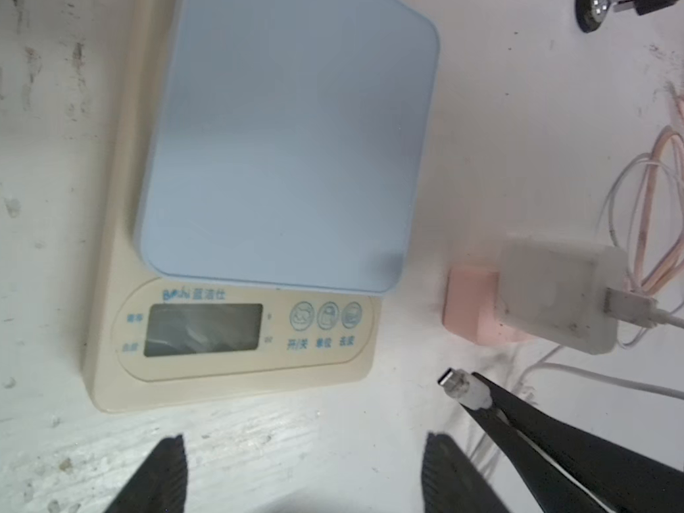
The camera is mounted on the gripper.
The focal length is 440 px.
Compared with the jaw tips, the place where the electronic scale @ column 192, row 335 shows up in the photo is higher.
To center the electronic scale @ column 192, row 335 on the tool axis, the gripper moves 45 millimeters to the left and 30 millimeters down.
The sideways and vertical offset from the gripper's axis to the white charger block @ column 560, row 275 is 137 millimeters to the right and 52 millimeters down.
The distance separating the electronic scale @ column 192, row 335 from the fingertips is 88 millimeters.
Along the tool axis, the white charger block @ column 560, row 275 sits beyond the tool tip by 138 millimeters.
